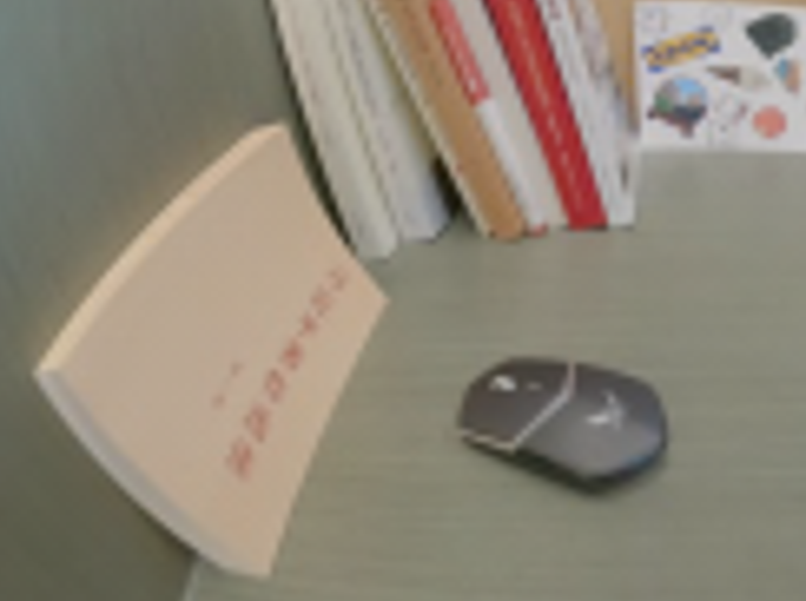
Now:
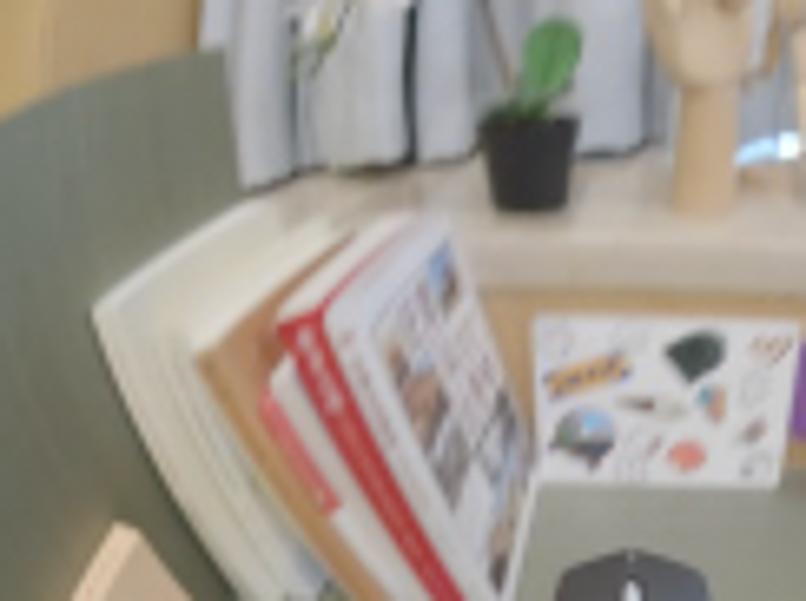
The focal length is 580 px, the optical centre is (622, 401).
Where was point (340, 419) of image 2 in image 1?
[508, 3]
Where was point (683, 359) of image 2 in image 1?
[762, 37]
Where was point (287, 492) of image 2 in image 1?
[439, 86]
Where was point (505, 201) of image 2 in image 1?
out of view
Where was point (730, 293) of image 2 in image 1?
out of view
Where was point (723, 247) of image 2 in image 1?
out of view
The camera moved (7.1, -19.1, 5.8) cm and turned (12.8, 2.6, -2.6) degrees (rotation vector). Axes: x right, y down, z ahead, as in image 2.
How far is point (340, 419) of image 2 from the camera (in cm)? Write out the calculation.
Same point in image 1: (508, 3)
Lens distortion: too large to triangulate
Estimated depth ≈ 27.8 cm
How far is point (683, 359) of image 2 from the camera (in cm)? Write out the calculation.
Same point in image 1: (762, 37)
Lens distortion: too large to triangulate
Estimated depth ≈ 45.6 cm
